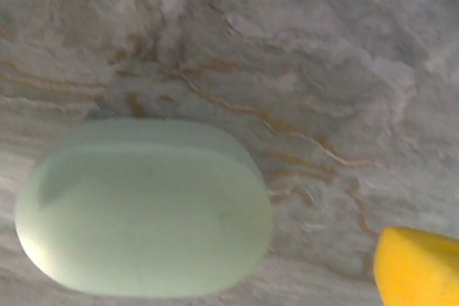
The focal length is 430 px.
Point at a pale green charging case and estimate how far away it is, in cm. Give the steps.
Position in the image: (145, 209)
Opposite edges: (17, 203), (271, 213)
Apparent span = √((271 − 17)² + (213 − 203)²) = 254 px
Actual span ≈ 6.2 cm
Distance from the camera = focal length × actual span ÷ apparent span = 430 × 6.2 ÷ 254 = 10.5 cm
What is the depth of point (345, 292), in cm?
13.1
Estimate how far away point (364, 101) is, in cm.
11.5
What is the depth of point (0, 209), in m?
0.125
